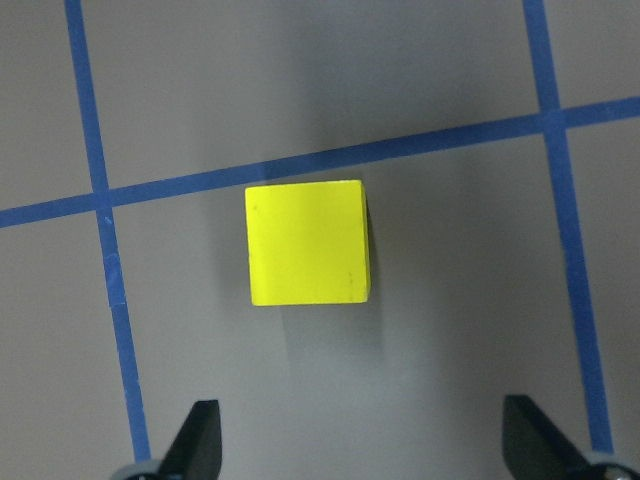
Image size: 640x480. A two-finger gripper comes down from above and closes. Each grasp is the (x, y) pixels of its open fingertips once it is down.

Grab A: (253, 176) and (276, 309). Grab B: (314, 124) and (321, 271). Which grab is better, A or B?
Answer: A

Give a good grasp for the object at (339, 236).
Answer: [[245, 241], [393, 238]]

